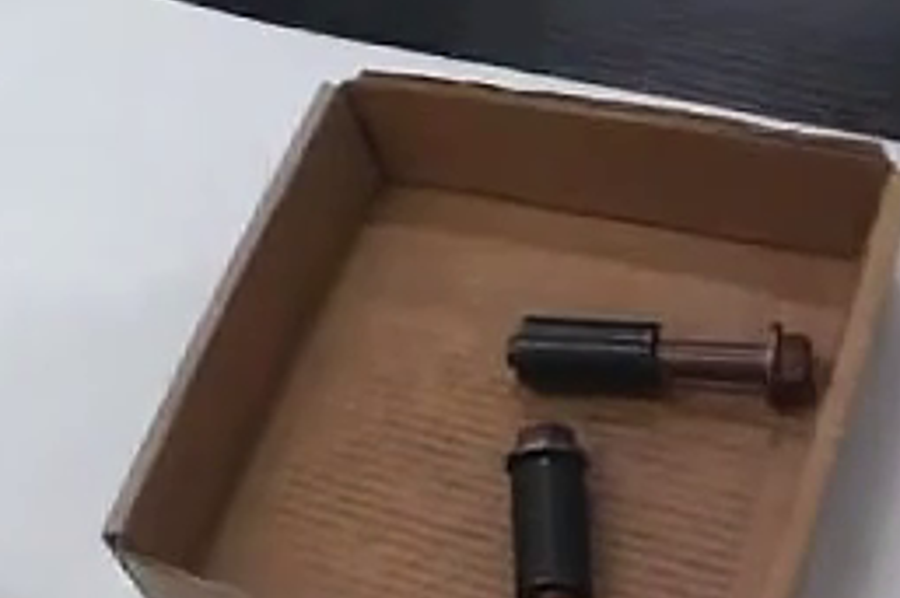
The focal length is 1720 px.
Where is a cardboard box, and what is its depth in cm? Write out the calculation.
Pixel: (313, 508)
Endpoints: (223, 284), (827, 477)
Span in pixels = sqrt((827 - 223)**2 + (477 - 284)**2) = 634 px
Actual span ~ 15.6 cm
Distance from the camera = focal length * actual span / span in pixels = 1720 * 15.6 / 634 = 42.3 cm
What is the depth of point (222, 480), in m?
0.455
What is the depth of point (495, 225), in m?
0.488
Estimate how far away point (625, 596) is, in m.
0.417
